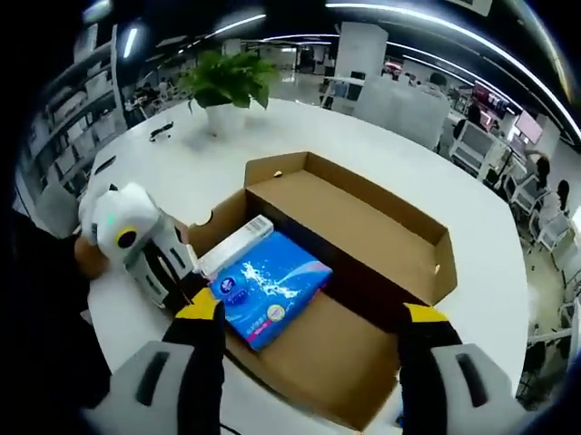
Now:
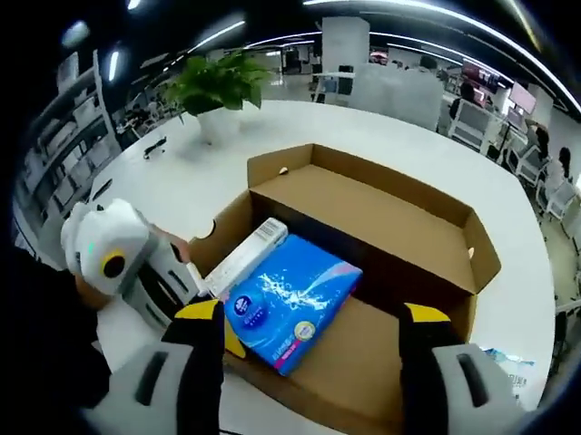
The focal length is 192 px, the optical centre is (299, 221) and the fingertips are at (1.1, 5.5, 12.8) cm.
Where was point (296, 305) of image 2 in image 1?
[271, 291]
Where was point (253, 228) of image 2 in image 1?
[245, 222]
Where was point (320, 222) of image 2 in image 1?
[301, 225]
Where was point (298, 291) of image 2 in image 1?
[274, 280]
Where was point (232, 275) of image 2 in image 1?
[222, 259]
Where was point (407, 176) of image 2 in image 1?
[388, 191]
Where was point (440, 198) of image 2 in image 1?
[417, 216]
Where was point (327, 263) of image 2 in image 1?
[303, 259]
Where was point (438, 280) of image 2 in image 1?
[396, 288]
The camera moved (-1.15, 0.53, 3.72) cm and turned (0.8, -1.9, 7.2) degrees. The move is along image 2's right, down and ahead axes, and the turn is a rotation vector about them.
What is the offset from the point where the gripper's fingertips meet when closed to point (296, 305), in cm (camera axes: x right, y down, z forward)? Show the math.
Same point in image 1: (271, 291)
Lens distortion: small
With the camera's turn undone = (271, 291) rotated by (-0.8, 1.9, -7.2) degrees = (286, 296)
Shift in x = 286 - 296 = -10 px
Pixels from centre = 286 - 299 = -13 px
Depth = (focal length × move right - pixels from centre × move ahead) / shift = (192 × (-1.15) - (-13) × 3.72) / (-10) = (-220.8 - (-48.36)) / (-10) = -172.44 / (-10) = 17.2 cm
Right of the camera ≈ -0.3 cm
Down from the camera ≈ 8.2 cm
From the fingertips = (right, down, depth) - fingertips = (-0.3, 8.2, 17.2) - (1.1, 5.5, 12.8) = (-1.4, 2.7, 4.4) cm
Between the fingers? no
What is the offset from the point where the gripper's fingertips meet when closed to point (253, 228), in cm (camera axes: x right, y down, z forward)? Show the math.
Same point in image 1: (245, 222)
Lens distortion: small
With the camera's turn undone = (245, 222) rotated by (-0.8, 1.9, -7.2) degrees = (252, 231)
Shift in y = 231 - 228 = 3 px, too small to triangulate
Estimated depth ≈ 26.2 cm
Right of the camera = (x - centre x) × depth / focal length = (253 - 299) × 26.2 / 192 = -6.3 cm
Down from the camera = (y - centre y) × depth / focal length = (228 - 221) × 26.2 / 192 = 1.0 cm
From the fingertips = (right, down, depth) - fingertips = (-6.3, 1.0, 26.2) - (1.1, 5.5, 12.8) = (-7.4, -4.5, 13.4) cm
Between the fingers? no
